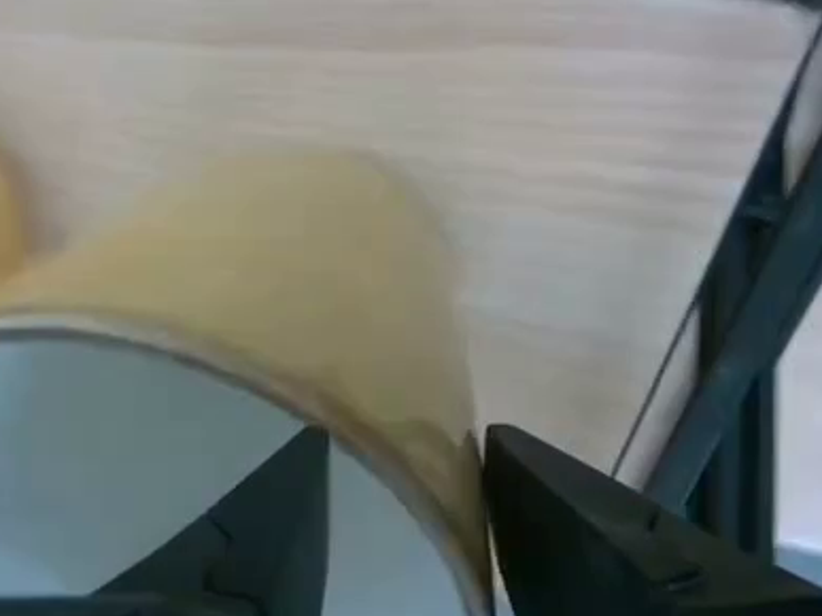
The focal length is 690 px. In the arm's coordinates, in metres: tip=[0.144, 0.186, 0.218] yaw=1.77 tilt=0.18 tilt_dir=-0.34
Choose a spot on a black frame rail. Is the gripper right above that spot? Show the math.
Black frame rail: pixel (789, 230)
Where the gripper would land: (410, 234)
Error right in the image ≈ 0.079 m
Error up in the image ≈ 0.018 m
Image right, in the arm's axes = (cos(yaw), sin(yaw)) = (cos(1.77), sin(1.77)) = (-0.198, 0.980)
Image up, in the arm's axes = (-sin(yaw), cos(yaw)) = (-0.980, -0.198)
Move = error right × image right + error up × image up = 0.079 × (-0.198, 0.980) + 0.018 × (-0.980, -0.198) = (-0.033, 0.074) m
New position = tip + move = (0.144, 0.186) + (-0.033, 0.074) = (0.111, 0.260) m
Length of the move = √((-0.033)² + 0.074²) = 0.081 m
Lined up (within 0.02 m)? 0.081 ≥ 0.02, so no
